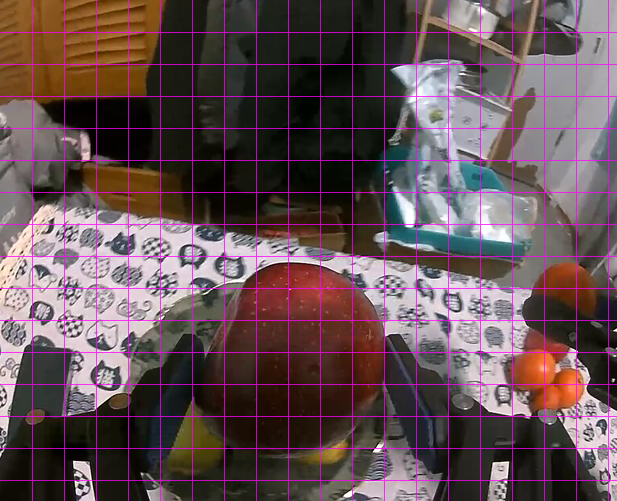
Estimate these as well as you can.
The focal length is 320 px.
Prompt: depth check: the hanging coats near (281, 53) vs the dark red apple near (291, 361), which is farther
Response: the hanging coats

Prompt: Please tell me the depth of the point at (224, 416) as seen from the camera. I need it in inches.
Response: 3.2 inches

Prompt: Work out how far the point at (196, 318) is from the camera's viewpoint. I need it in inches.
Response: 13.4 inches

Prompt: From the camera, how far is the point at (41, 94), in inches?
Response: 20.4 inches

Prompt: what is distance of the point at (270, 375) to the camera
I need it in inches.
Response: 3.1 inches

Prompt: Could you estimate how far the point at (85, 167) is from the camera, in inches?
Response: 27.4 inches

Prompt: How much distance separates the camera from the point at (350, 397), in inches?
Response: 3.4 inches

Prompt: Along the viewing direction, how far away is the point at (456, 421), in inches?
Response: 2.6 inches

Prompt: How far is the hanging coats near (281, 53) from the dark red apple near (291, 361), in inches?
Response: 17.9 inches

